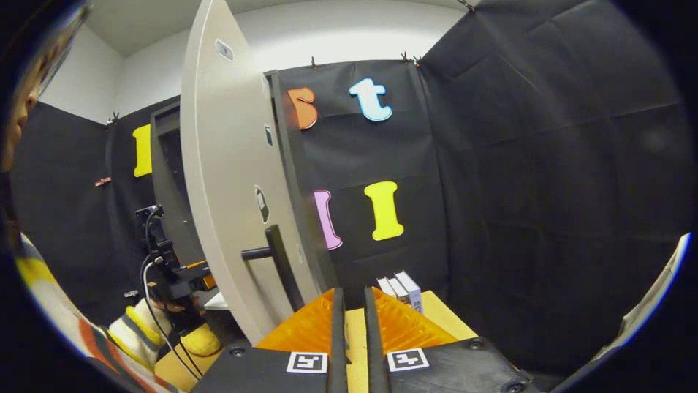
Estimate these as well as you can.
Input: Say the depth of point <215, 222>. In inches, please. Format: JSON
Output: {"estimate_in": 5.5}
Input: What depth would a depth sensor at the camera report for point <454, 216>? In inches, please. Format: JSON
Output: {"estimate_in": 43.6}
Input: Which is closest to the camera between point <408, 80> and point <284, 114>? Format: JSON
Output: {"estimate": "point <284, 114>"}
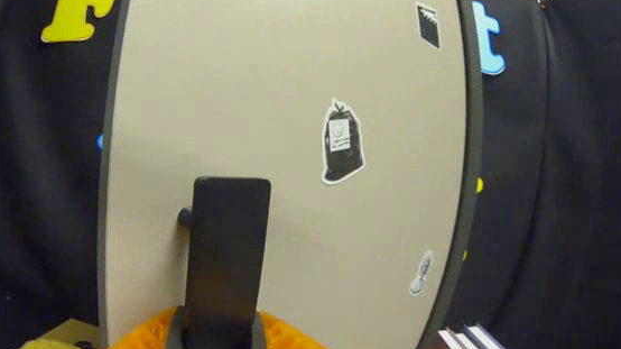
Input: Say the depth of point <487, 124>. In inches, please. Format: JSON
Output: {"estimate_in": 41.2}
Input: What depth would a depth sensor at the camera report for point <144, 221>? In inches, please. Format: JSON
Output: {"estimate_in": 5.2}
Input: Which is closest to the camera between point <75, 271> and point <158, 184>? Format: JSON
Output: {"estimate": "point <158, 184>"}
